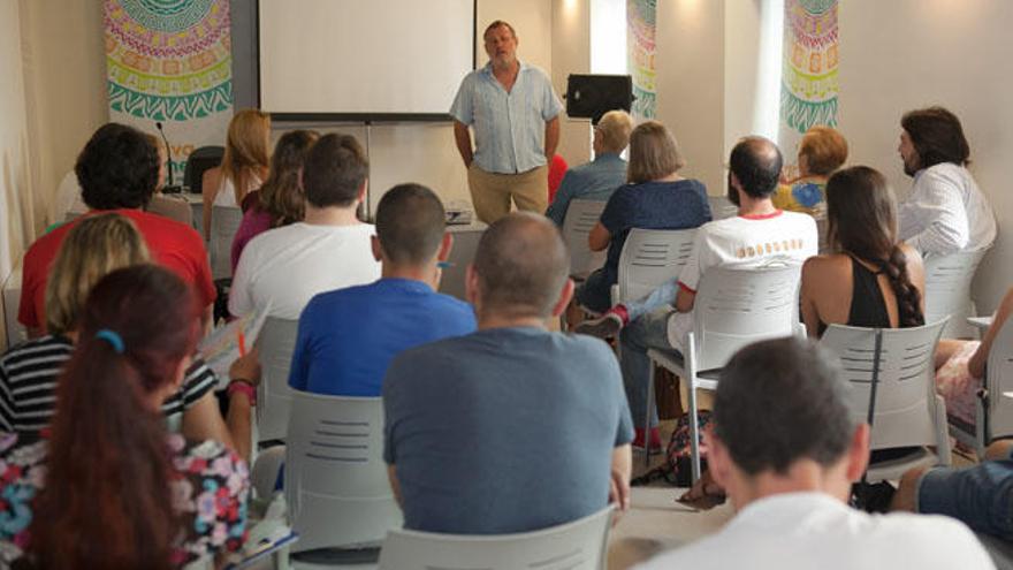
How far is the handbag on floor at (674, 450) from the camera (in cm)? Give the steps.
Endpoints: (708, 410), (650, 485)
Physical span ≈ 36.2 cm
Span in the image = √((708 − 650)² + (485 − 410)²) = 95 px
Focal length ≈ 1180 px
Depth = focal length × physical span / span in the image = 1180 × 36.2 / 95 = 449.6 cm
